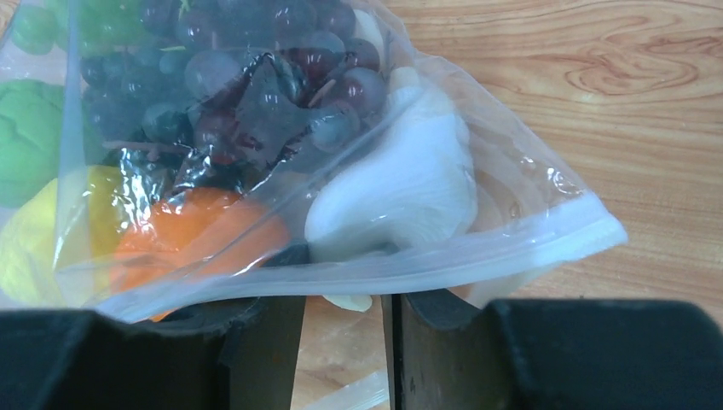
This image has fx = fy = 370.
Question: To nest the colourful plastic fake food at [31, 266] onto the orange ball at [187, 230], which horizontal direction must the colourful plastic fake food at [31, 266] move as the camera sees it: right or left?
Answer: right

Question: Which sits closer to the frame's left border: the colourful plastic fake food at [31, 266] or the orange ball at [187, 230]?
Answer: the colourful plastic fake food

